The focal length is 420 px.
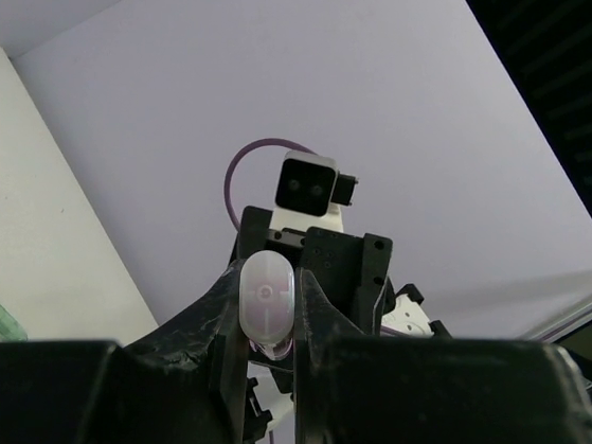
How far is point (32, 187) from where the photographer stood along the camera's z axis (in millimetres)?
607

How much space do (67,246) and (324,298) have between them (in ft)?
2.021

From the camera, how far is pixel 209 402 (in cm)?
6.8

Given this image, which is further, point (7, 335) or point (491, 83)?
point (491, 83)

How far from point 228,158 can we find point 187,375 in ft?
2.643

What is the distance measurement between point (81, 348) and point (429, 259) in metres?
0.850

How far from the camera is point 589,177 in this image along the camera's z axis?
255.3 cm

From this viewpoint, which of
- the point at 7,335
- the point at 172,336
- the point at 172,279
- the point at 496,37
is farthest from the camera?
the point at 496,37

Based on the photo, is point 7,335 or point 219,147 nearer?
point 7,335

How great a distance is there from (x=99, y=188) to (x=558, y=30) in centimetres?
263.9

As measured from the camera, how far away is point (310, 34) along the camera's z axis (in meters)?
0.845

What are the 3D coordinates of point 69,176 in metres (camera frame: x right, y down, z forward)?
(-0.419, -0.084, 0.757)

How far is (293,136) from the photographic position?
2.751ft

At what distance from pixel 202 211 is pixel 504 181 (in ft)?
2.000

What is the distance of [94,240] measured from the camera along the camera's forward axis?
0.721 metres

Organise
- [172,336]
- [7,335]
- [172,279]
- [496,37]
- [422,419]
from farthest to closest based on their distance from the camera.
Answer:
[496,37] > [172,279] > [7,335] > [172,336] > [422,419]

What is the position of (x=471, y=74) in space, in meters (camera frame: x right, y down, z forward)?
(0.356, -0.298, 0.848)

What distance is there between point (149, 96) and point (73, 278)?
16.44 inches

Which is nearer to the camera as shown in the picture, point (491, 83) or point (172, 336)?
point (172, 336)

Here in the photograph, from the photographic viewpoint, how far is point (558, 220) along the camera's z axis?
83.9 cm

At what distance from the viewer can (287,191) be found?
0.319 m

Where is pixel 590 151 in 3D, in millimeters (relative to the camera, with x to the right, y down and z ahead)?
(1741, -419, 2470)

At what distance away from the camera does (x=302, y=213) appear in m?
0.321
